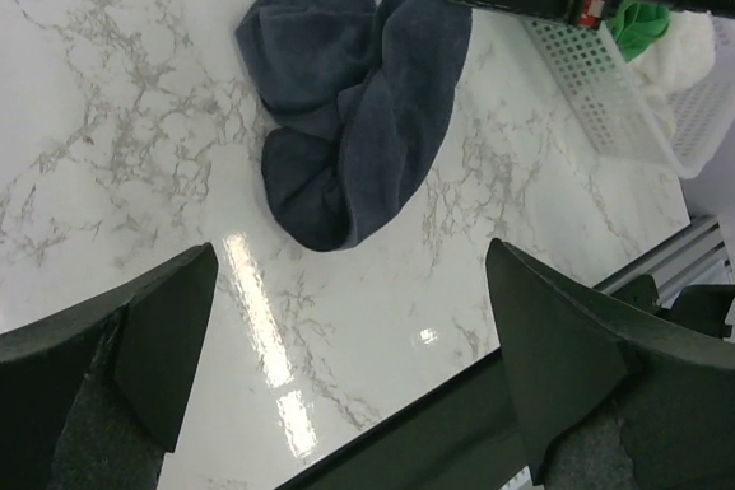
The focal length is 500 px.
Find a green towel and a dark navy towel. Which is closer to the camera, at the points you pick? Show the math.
Green towel: at (640, 24), depth ≈ 52.3 cm
Dark navy towel: at (356, 77), depth ≈ 41.8 cm
Depths: 41.8 < 52.3
Closer: dark navy towel
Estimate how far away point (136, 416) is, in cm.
9.6
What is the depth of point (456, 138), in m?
0.517
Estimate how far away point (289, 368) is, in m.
0.405
